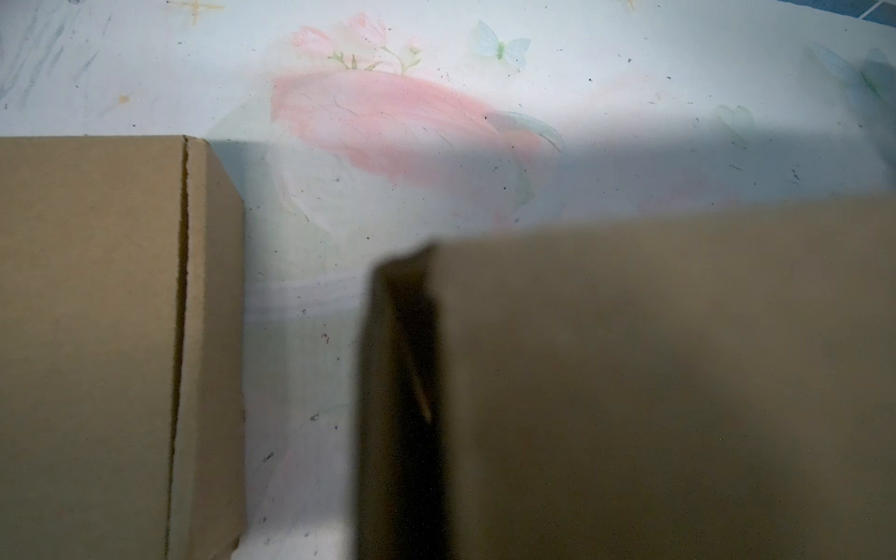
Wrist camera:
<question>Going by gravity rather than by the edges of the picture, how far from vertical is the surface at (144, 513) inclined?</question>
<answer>89°</answer>
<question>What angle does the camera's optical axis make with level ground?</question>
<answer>65°</answer>
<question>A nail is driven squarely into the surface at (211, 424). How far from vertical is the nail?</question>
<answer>87°</answer>
